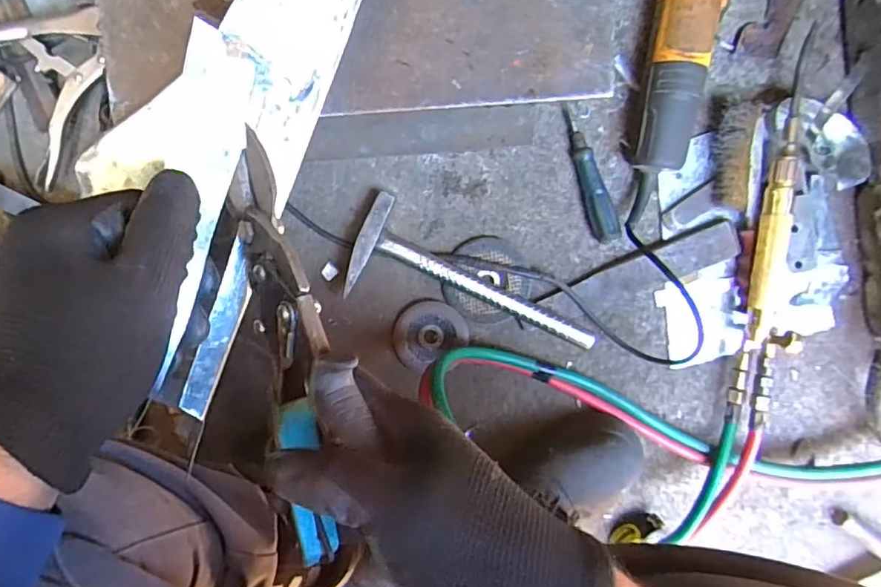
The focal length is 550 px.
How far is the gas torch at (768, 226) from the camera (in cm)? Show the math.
Edges: (809, 29), (750, 431)
Actual size parallel to the image plane ~ 42.8 cm
Size in the image = sqrt((809 - 750)**2 + (431 - 29)**2) = 406 px
Distance from the camera = focal length * actual size / size in the image = 550 * 42.8 / 406 = 58.0 cm
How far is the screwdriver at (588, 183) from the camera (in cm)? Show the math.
Edges: (562, 106), (611, 242)
Actual size parallel to the image plane ~ 15.5 cm
Size in the image = sqrt((611 - 562)**2 + (242 - 106)**2) = 145 px
Distance from the camera = focal length * actual size / size in the image = 550 * 15.5 / 145 = 58.8 cm
